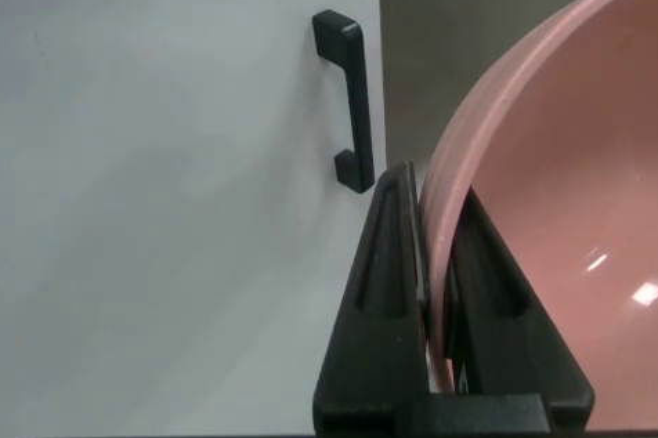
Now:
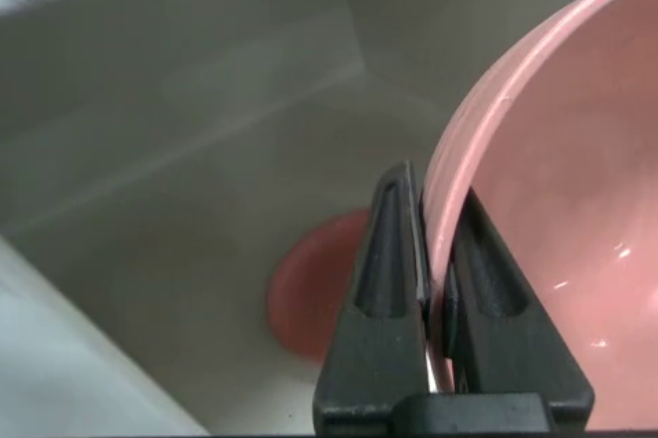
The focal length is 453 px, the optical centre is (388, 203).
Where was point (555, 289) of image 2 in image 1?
hidden
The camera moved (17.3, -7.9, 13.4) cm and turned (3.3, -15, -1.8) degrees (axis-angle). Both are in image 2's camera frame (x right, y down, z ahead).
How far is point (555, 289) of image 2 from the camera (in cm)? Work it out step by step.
In image 1: hidden, so can't triangulate
Depth ≈ 15.8 cm
